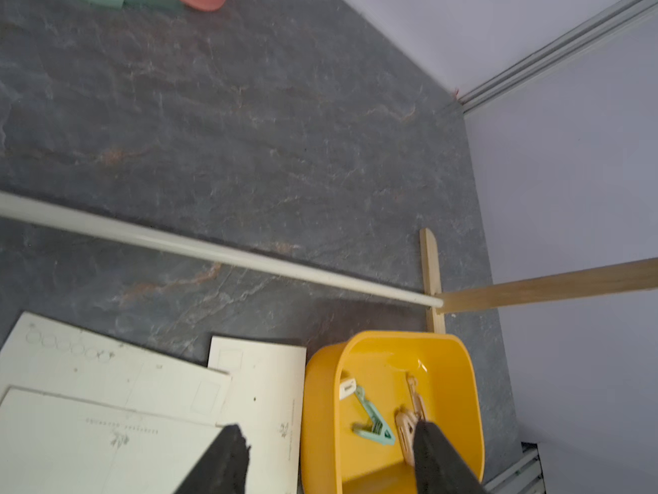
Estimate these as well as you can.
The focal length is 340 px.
Relative to the gripper, how far over to the left or right is the white round rod seen at (149, 234)? Round it. Answer in a sentence.
The lateral offset of the white round rod seen at (149, 234) from the gripper fingertips is 0.13 meters to the left.
How far in front of the tool tip does the white round rod seen at (149, 234) sit along the tool axis, ignoring sideways offset? Round it. Answer in a sentence.
Along where the gripper points, the separation between its tips and the white round rod seen at (149, 234) is 0.16 meters.
